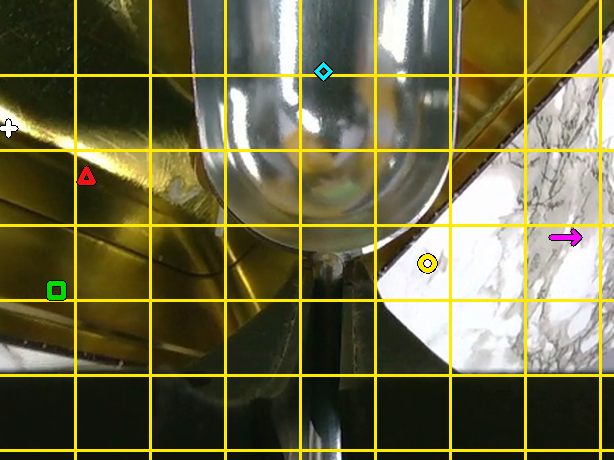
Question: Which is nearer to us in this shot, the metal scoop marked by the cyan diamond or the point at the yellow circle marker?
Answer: The metal scoop marked by the cyan diamond.

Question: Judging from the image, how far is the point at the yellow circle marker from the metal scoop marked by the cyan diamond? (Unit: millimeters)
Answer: 145 mm.

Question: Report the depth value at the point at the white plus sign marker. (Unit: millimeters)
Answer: 138 mm.

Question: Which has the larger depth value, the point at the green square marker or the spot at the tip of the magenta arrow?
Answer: The spot at the tip of the magenta arrow.

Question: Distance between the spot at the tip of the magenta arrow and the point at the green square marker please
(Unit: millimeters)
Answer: 275 mm.

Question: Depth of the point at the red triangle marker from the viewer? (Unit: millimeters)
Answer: 154 mm.

